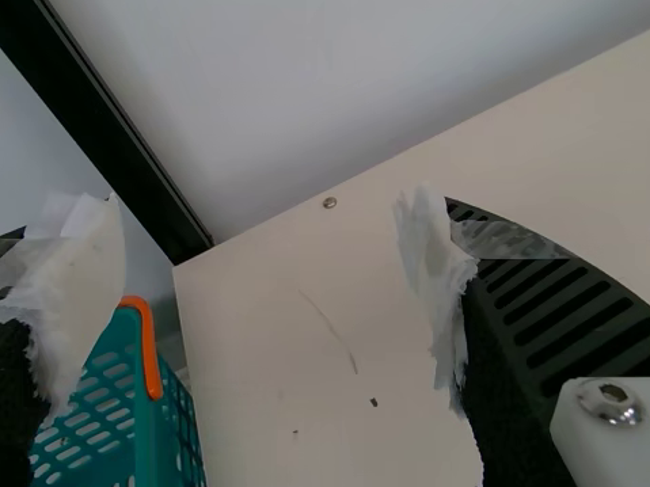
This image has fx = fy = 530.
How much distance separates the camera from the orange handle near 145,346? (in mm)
The orange handle near 145,346 sits about 378mm away.

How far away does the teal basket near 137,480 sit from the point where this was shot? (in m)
Depth: 0.309m.

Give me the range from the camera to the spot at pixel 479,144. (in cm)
It's 50.3cm away.

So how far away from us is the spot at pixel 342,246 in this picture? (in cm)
About 47.5cm.

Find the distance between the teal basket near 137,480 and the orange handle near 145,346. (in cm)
Roughly 9.7cm in a straight line.

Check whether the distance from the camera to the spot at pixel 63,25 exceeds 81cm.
no

